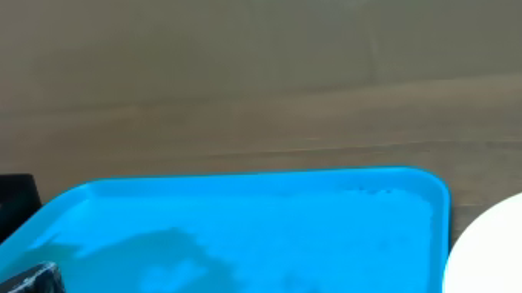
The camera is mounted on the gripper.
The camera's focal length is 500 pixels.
Would a move to the left bring the gripper in line with the blue plate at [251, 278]? Yes.
Is the blue plate still farther away than 9.5 cm along the line the tool tip is pointing? Yes.
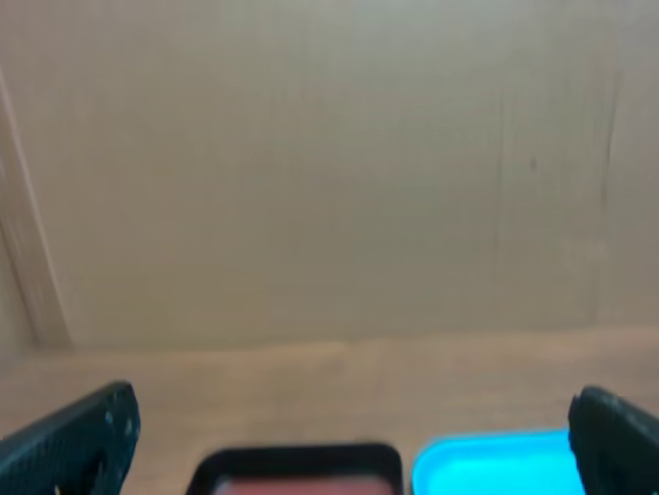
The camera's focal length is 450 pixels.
Would a move to the left bring the gripper in line with the blue plate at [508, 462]? No.
Is the blue plate still farther away than 9 cm along the line the tool tip is pointing? Yes.
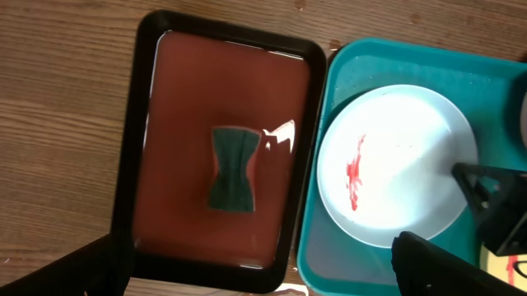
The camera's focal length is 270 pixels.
Would a move to the left bring the gripper in line with the green sponge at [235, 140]? Yes.
Is the plate at [399, 136] still farther away than 10 cm along the line the tool tip is pointing? Yes.
